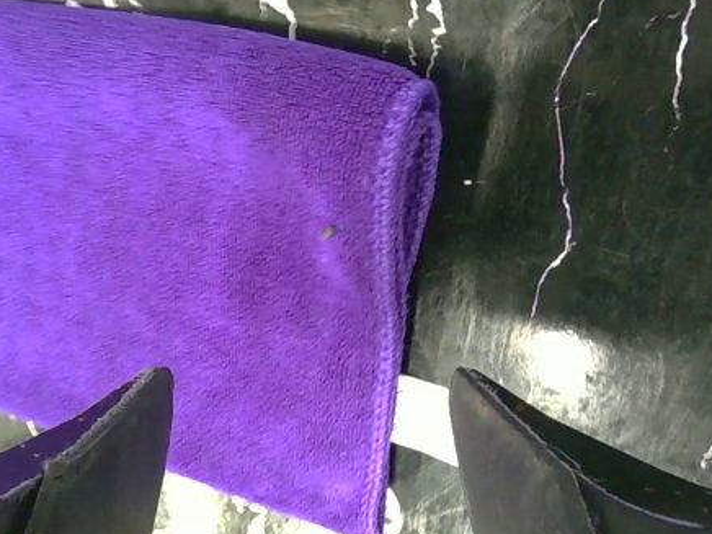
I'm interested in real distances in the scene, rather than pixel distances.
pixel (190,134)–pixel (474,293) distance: 84 millimeters
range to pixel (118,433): 105 millimeters
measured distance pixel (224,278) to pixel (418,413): 70 millimeters
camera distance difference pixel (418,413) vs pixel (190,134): 29 millimeters
